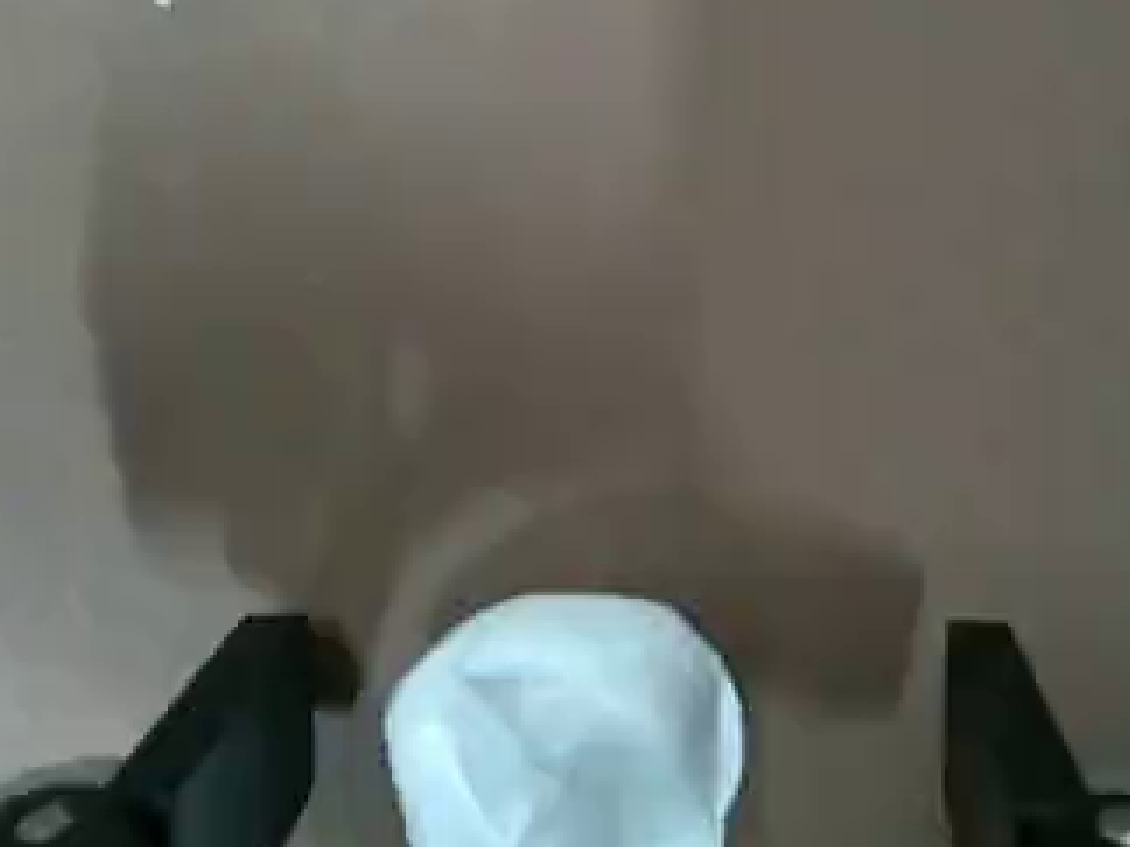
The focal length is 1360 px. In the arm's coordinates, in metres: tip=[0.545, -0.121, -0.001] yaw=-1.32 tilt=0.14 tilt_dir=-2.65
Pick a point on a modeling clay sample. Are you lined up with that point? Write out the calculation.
Modeling clay sample: pixel (568, 810)
Where the gripper would land: (634, 666)
Offset right in the image: about -0.006 m
Offset up in the image: about -0.009 m
Image right, in the arm's axes = (cos(yaw), sin(yaw)) = (cos(-1.32), sin(-1.32)) = (0.248, -0.969)
Image up, in the arm's axes = (-sin(yaw), cos(yaw)) = (0.969, 0.248)
Move = offset right * image right + offset up * image up = -0.006 * (0.248, -0.969) + (-0.009) * (0.969, 0.248) = (-0.010, 0.004) m
Target = tip + move = (0.545, -0.121) + (-0.010, 0.004) = (0.535, -0.117) m
Length of the move = sqrt((-0.010)^2 + 0.004^2) = 0.011 m
Lined up (within 0.02 m)? 0.011 < 0.02, so yes
